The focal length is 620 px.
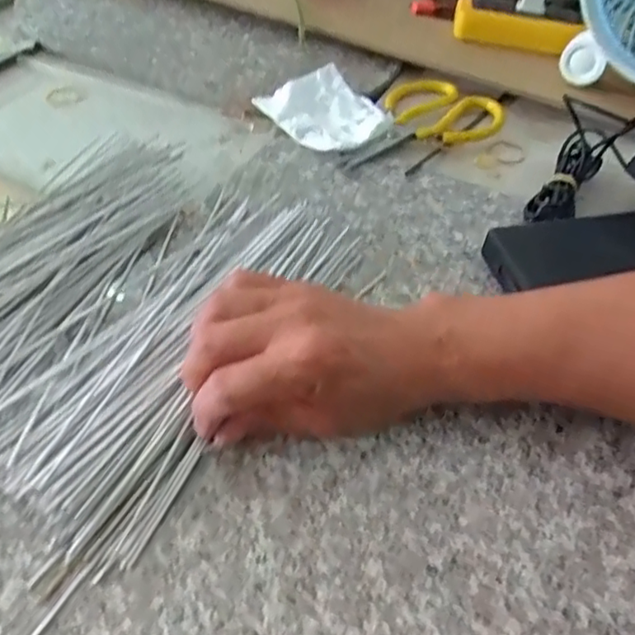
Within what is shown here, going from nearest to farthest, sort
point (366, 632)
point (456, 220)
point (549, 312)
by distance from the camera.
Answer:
point (366, 632), point (549, 312), point (456, 220)

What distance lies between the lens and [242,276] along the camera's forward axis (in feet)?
1.08

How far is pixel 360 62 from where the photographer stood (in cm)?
63.9

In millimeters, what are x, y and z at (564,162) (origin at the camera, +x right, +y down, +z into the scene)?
(217, -137, 542)

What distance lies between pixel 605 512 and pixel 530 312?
11.0cm

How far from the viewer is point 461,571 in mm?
293

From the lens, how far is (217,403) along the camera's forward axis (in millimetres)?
290

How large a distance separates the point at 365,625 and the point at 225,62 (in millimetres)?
539

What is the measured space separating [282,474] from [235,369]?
0.233 feet

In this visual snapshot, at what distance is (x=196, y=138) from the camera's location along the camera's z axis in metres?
0.56

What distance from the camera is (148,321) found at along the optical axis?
0.37 m

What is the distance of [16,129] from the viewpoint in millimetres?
584

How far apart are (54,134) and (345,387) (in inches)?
17.24

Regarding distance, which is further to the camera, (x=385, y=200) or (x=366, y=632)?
(x=385, y=200)

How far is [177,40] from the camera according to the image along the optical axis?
0.65m

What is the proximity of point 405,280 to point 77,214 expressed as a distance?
234 millimetres

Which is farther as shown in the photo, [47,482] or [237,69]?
[237,69]

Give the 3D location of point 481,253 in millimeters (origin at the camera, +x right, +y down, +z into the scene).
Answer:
(115, -45, 435)

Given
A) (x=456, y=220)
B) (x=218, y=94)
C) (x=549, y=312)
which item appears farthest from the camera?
(x=218, y=94)

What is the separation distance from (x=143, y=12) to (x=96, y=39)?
0.229ft

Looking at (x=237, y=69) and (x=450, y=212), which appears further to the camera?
(x=237, y=69)

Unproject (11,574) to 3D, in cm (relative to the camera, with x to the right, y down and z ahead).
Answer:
(-13.9, 11.7, 28.1)

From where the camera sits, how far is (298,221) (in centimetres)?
43.9
